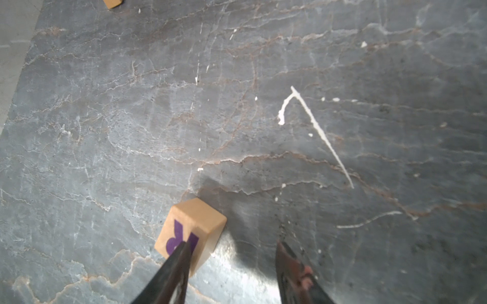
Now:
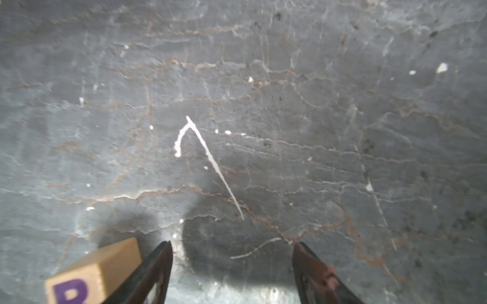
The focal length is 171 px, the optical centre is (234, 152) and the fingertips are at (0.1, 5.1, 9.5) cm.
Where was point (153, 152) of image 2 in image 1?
[257, 120]
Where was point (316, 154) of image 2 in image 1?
[453, 119]
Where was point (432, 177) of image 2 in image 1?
out of view
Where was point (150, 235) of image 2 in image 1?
[252, 196]
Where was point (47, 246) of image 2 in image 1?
[166, 198]
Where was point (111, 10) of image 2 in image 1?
[223, 2]
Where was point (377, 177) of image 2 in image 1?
out of view
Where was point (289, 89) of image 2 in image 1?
[414, 49]
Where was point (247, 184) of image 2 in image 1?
[359, 152]
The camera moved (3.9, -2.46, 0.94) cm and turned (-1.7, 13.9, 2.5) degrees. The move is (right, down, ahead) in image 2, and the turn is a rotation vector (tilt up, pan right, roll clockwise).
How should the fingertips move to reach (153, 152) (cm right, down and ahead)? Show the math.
Match in image 1: (257, 120)
Lens distortion: small
With the camera's turn undone = (257, 120) rotated by (1.7, -13.9, -2.5) degrees = (214, 115)
Parallax in x = 214 - 153 = 61 px
Pixels from centre = 214 - 234 = -20 px
Depth = (focal length * move right - pixels from centre * move ahead) / parallax = (171 * 3.9 - (-20) * 0.94) / 61 = (666.9 - (-18.8)) / 61 = 685.7 / 61 = 11.2 cm
Right of the camera = (x - centre x) * depth / focal length = (153 - 234) * 11.2 / 171 = -5.3 cm
Down from the camera = (y - centre y) * depth / focal length = (152 - 152) * 11.2 / 171 = 0.0 cm
From the fingertips = (right, down, depth) - fingertips = (-5.3, 0.0, 11.2) - (0.1, 5.1, 9.5) = (-5.4, -5.1, 1.7) cm
Is that point where the fingertips would close? no
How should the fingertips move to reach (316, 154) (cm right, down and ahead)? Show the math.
Match in image 1: (453, 119)
Lens distortion: small
With the camera's turn undone = (453, 119) rotated by (1.7, -13.9, -2.5) degrees = (368, 115)
Parallax in x = 368 - 316 = 52 px
Pixels from centre = 368 - 234 = 134 px
Depth = (focal length * move right - pixels from centre * move ahead) / parallax = (171 * 3.9 - 134 * 0.94) / 52 = (666.9 - 125.96) / 52 = 540.94 / 52 = 10.4 cm
Right of the camera = (x - centre x) * depth / focal length = (316 - 234) * 10.4 / 171 = 5.0 cm
Down from the camera = (y - centre y) * depth / focal length = (154 - 152) * 10.4 / 171 = 0.1 cm
From the fingertips = (right, down, depth) - fingertips = (5.0, 0.1, 10.4) - (0.1, 5.1, 9.5) = (4.9, -5.0, 0.9) cm
Is that point where the fingertips would close? no
